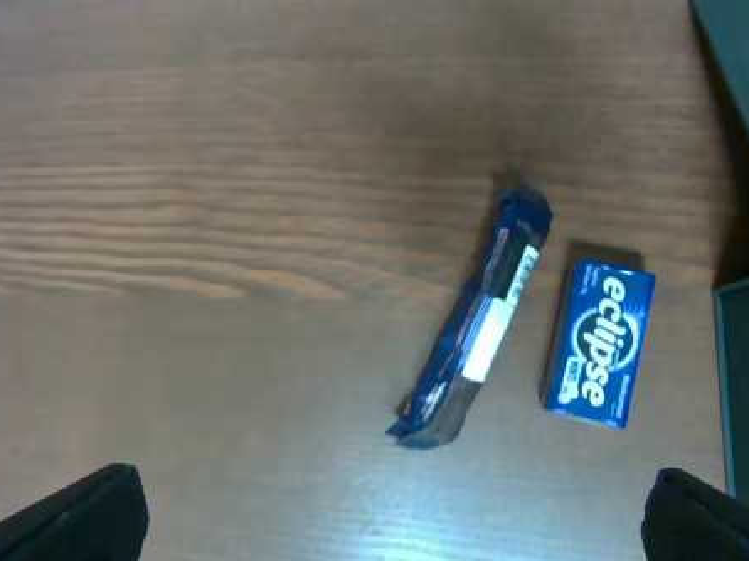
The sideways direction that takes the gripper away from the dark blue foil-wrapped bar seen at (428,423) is left.
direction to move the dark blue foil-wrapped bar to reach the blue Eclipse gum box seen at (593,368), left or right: right
